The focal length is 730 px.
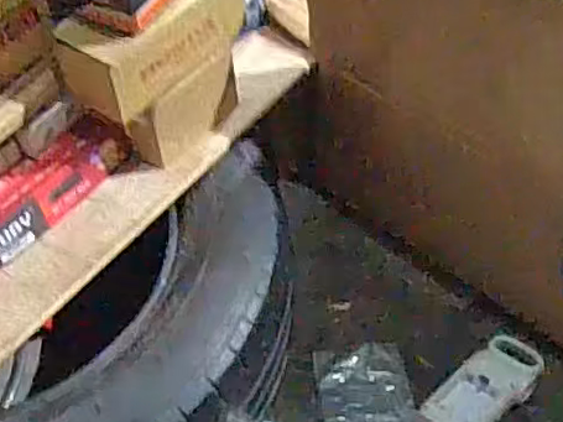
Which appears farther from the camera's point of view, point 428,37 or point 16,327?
point 428,37

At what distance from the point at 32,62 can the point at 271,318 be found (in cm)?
33.7

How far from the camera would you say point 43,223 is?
2.289ft

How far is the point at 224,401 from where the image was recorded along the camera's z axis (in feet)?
2.072

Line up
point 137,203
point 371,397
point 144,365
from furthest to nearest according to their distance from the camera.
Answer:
1. point 371,397
2. point 137,203
3. point 144,365

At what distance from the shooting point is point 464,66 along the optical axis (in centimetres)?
75.2

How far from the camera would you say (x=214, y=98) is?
0.778 m

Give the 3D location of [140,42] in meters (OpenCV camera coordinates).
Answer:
(-0.127, -0.150, 0.651)

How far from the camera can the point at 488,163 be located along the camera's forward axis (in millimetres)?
786

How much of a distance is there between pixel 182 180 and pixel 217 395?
23.9cm

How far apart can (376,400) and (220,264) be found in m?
0.252

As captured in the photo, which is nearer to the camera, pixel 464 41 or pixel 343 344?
pixel 464 41

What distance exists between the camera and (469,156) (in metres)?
0.797

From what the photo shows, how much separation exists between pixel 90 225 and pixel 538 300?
0.470 m

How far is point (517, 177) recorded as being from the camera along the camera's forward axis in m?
0.768

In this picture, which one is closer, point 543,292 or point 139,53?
point 139,53

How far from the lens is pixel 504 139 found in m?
0.761

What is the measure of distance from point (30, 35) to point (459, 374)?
1.823ft

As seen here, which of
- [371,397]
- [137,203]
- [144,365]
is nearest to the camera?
[144,365]

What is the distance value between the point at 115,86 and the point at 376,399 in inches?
16.96

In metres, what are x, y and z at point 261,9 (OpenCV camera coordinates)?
(-0.025, -0.245, 0.899)

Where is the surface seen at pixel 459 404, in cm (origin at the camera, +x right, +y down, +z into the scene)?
(18.4, 20.1, 76.6)

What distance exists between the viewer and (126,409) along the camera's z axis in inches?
23.26
